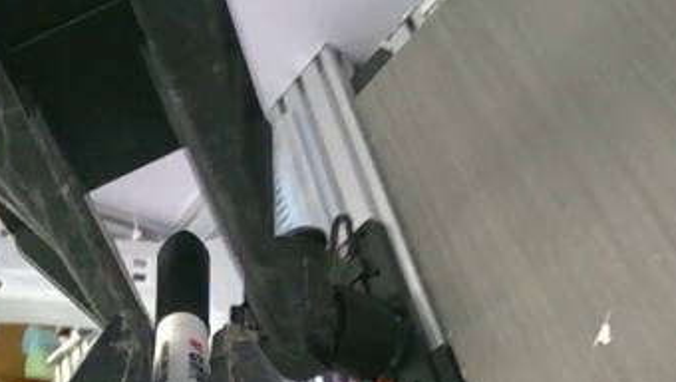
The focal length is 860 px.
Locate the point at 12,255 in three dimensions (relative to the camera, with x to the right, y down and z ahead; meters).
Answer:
(-0.194, 0.038, 0.491)

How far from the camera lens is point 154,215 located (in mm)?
944

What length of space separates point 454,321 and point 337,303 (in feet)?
0.279

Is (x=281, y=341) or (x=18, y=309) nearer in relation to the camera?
(x=281, y=341)

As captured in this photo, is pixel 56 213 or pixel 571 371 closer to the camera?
pixel 56 213

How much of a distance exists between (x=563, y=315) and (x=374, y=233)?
7.20 inches

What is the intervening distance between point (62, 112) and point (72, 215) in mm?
45

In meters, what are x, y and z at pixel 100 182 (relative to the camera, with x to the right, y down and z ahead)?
(-0.064, -0.002, 0.224)

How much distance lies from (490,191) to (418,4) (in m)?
0.246

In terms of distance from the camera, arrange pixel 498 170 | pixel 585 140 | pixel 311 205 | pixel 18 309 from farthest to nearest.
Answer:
pixel 311 205 → pixel 498 170 → pixel 585 140 → pixel 18 309

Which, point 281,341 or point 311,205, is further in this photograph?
point 311,205

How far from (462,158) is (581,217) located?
0.395 ft

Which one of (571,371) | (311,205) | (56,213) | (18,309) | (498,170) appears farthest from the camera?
(311,205)

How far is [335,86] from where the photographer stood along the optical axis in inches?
31.78

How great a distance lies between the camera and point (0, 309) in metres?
0.485

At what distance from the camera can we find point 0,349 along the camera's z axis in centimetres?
295.0

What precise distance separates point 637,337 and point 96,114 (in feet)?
1.271

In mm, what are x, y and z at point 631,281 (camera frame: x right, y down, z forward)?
(165, 53, 522)

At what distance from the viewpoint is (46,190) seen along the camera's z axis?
0.169m

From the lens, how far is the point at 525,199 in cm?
60.0

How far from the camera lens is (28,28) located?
189mm

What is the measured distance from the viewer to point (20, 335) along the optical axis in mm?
2973

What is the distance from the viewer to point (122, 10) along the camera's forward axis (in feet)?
0.642
